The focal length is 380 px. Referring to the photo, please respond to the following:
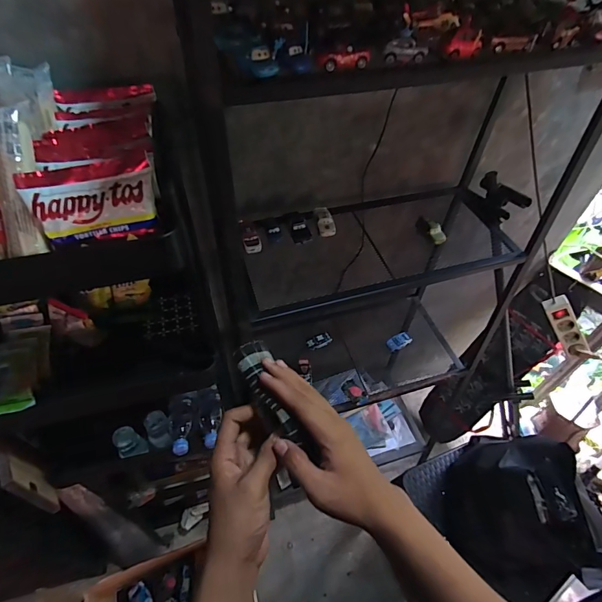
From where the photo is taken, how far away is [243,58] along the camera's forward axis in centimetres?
37.5

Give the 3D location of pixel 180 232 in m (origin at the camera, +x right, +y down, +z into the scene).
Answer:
(-0.146, -0.083, 0.465)

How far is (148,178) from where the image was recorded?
0.426 metres

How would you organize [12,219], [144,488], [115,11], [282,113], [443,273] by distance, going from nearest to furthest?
[12,219] → [115,11] → [282,113] → [443,273] → [144,488]

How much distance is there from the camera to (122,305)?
76.0 centimetres

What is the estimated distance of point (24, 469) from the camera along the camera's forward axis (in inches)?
28.63

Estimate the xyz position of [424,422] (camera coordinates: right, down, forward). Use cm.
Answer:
(48.2, 47.5, 150.1)

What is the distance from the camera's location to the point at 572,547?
0.880m

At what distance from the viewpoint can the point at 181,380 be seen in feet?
3.178

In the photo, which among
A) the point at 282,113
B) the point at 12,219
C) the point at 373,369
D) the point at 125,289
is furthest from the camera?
the point at 373,369

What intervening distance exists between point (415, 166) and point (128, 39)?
0.571 m

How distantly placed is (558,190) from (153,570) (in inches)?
42.38

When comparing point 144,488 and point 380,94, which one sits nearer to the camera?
point 380,94

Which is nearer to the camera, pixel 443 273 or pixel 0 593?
pixel 443 273

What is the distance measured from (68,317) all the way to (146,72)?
43.9 cm

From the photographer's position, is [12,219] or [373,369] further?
[373,369]

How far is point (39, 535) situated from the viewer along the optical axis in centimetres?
97.5

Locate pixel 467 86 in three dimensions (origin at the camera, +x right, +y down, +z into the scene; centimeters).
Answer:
(30.4, -39.3, 70.2)

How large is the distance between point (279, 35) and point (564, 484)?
3.142 feet

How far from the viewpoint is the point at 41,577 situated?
1005mm

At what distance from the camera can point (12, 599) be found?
1.067 m

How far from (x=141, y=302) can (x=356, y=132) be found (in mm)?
527

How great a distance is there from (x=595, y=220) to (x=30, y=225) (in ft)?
7.698
